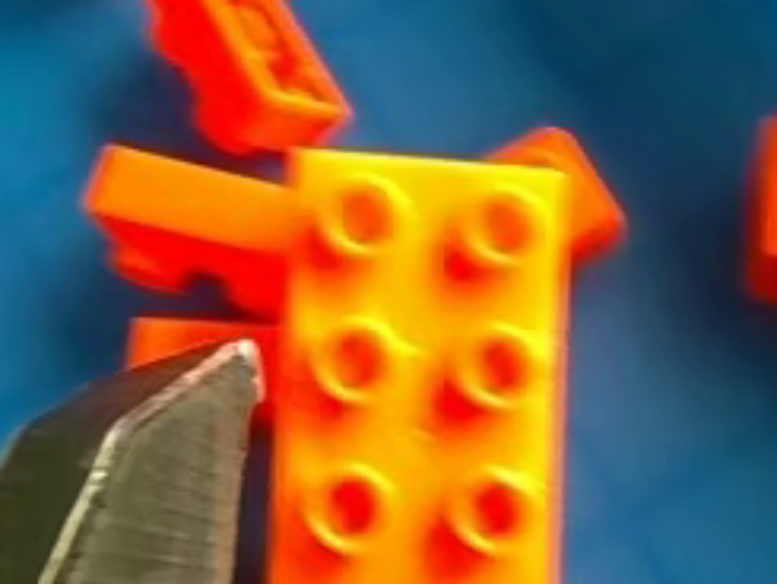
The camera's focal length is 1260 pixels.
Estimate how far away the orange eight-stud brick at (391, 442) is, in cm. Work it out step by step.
Real size ≈ 3.2 cm
Edges: (274, 438), (562, 449)
Size in the image = √((562 - 274)² + (449 - 438)²) = 288 px
Distance = focal length · real size / size in the image = 1260 · 3.2 / 288 = 14.0 cm
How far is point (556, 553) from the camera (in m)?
0.147
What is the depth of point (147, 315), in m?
0.159
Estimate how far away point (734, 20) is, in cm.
17.3
